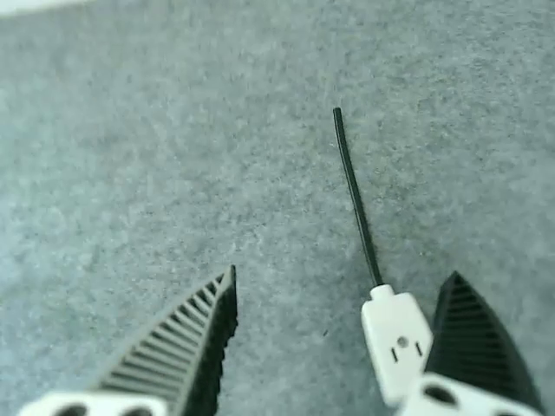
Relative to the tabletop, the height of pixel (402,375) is 22mm.
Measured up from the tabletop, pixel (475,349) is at 131mm.
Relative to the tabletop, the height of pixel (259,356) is 0mm.
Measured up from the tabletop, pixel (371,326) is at 18mm.
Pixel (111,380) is 147mm above the tabletop.
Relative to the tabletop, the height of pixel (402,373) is 22mm.
